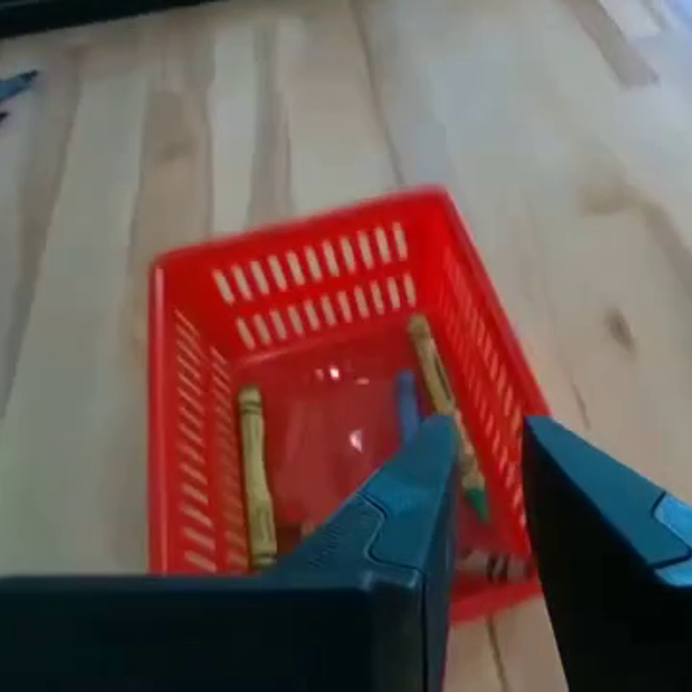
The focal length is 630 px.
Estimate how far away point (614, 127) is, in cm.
34.2
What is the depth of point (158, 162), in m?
0.35
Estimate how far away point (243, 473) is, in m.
0.23
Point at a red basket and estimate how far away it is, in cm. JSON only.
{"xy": [321, 289], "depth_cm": 25.2}
